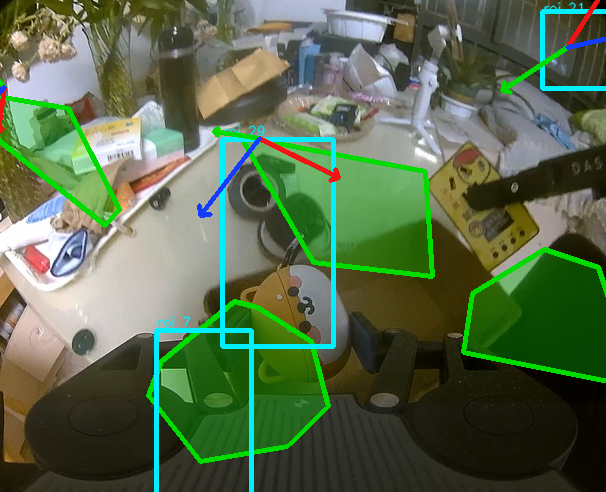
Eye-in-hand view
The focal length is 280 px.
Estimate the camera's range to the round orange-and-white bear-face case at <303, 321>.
12.3 cm.
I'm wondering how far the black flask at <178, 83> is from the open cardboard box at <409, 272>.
46.2 cm.
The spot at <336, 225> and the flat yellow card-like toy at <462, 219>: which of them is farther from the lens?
The spot at <336, 225>.
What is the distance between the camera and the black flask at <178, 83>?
38.5 cm.
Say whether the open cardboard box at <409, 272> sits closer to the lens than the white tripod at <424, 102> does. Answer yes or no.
Yes.
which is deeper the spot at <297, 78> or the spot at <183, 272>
The spot at <297, 78>.
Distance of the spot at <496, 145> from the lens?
116.3 cm.
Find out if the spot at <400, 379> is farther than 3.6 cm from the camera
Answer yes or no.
Yes.
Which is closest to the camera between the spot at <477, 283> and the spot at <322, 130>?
The spot at <477, 283>.
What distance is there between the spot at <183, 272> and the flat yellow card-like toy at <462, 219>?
28.3 cm.
